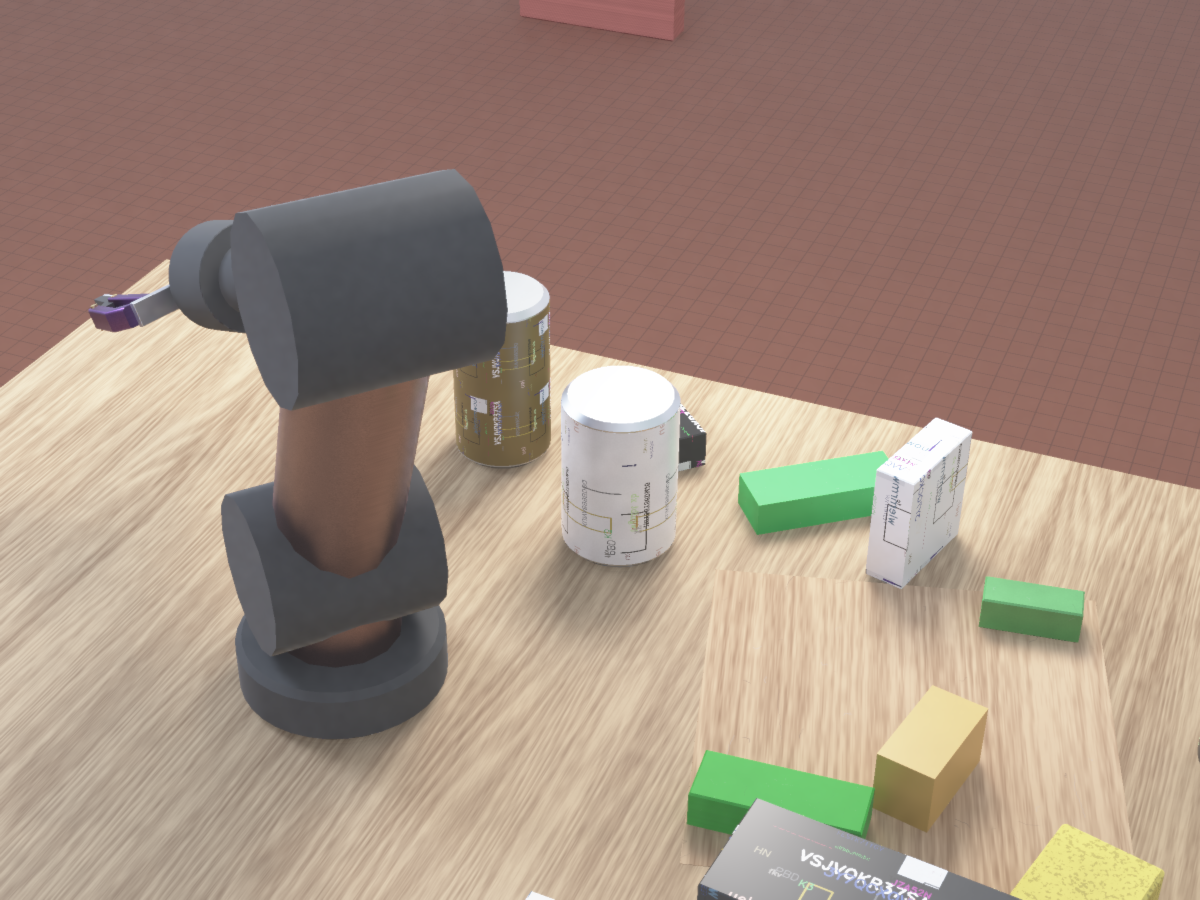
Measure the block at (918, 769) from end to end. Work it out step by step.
Actual size: about 7.8 cm
Endpoints: (886, 813), (970, 701)
Size in pixels = sqrt((970 - 886)^2 + (813 - 701)^2) = 140 px
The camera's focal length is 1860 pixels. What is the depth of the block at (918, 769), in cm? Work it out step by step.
Depth = focal length * actual size / size in pixels = 1860 * 7.8 / 140 = 103.6 cm
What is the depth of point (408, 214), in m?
0.835
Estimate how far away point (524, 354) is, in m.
1.228
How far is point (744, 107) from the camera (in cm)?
330.5
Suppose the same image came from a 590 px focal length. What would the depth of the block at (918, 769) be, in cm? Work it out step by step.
Depth = focal length * actual size / size in pixels = 590 * 7.8 / 140 = 32.9 cm
